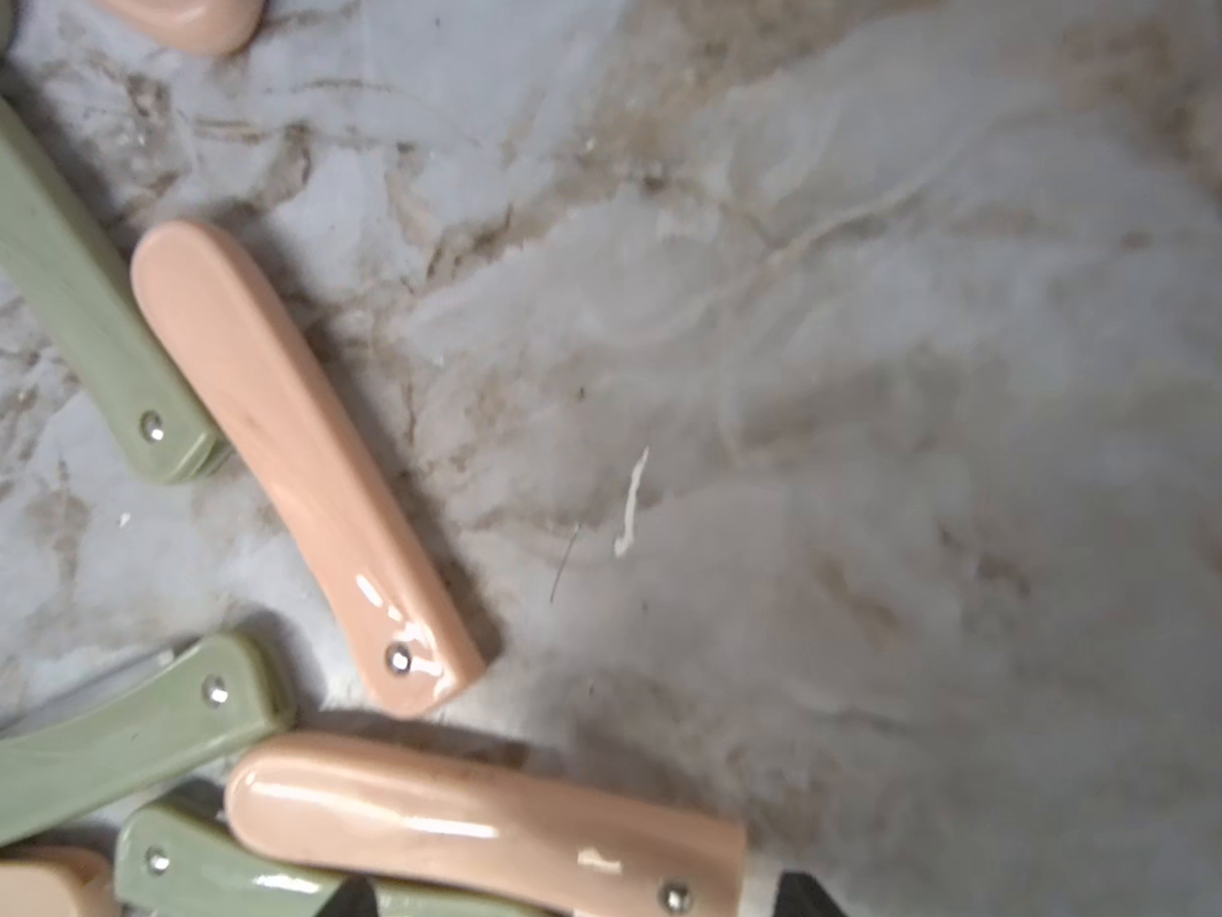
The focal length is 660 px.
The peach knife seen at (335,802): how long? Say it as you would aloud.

Ten centimetres

